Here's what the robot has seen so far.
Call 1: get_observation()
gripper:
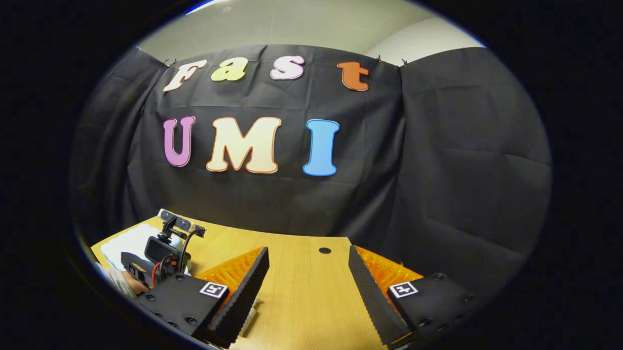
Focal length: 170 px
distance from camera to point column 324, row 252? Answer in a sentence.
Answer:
From the look of it, point column 324, row 252 is 614 mm from the camera.
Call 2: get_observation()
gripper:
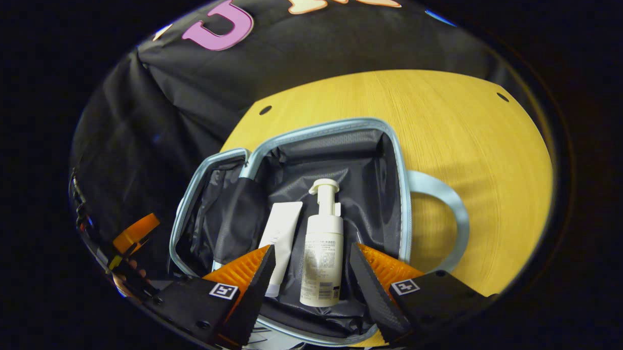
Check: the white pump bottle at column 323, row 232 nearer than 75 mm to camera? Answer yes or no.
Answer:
No.
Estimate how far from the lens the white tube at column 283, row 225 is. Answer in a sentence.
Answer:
In camera coordinates, the white tube at column 283, row 225 has a depth of 230 mm.
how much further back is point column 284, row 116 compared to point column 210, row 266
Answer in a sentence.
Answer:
Measured from the camera, point column 284, row 116 sits behind point column 210, row 266 by 206 mm.
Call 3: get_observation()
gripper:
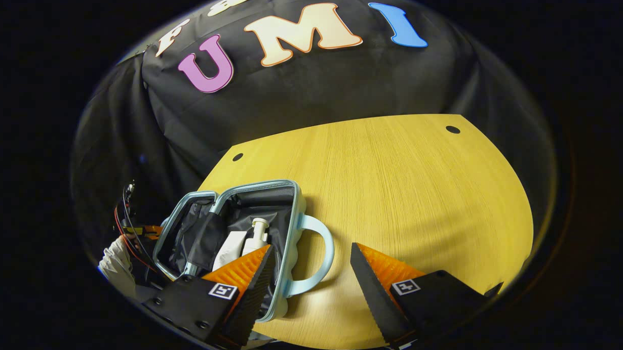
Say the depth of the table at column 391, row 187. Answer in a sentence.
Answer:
Looking through the camera, the table at column 391, row 187 is about 327 mm away.
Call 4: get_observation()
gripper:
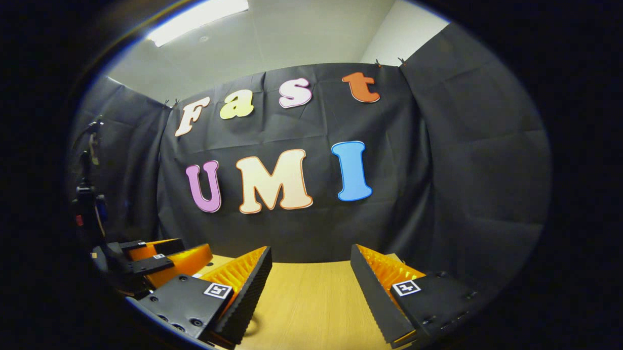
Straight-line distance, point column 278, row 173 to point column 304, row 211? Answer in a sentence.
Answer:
Going straight from point column 278, row 173 to point column 304, row 211 covers 242 mm.
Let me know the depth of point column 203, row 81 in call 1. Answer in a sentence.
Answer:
The camera depth at point column 203, row 81 in call 1 is 649 mm.
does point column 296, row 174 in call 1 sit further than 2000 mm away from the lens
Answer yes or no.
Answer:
No.
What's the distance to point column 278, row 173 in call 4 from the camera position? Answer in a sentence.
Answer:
Seen from the camera, point column 278, row 173 in call 4 lies at a depth of 780 mm.
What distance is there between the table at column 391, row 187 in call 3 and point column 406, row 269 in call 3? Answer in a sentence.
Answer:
The segment joining the table at column 391, row 187 in call 3 and point column 406, row 269 in call 3 has a length of 273 mm.
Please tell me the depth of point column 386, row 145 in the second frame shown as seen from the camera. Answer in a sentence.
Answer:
Along the camera's viewing axis, point column 386, row 145 in the second frame shown is 185 mm out.
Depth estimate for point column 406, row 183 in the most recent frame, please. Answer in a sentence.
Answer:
The range from the camera to point column 406, row 183 in the most recent frame is 736 mm.
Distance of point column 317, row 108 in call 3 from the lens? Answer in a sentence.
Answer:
In camera coordinates, point column 317, row 108 in call 3 has a depth of 591 mm.
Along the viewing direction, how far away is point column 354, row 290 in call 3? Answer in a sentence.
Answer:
From the lens, point column 354, row 290 in call 3 is about 191 mm away.
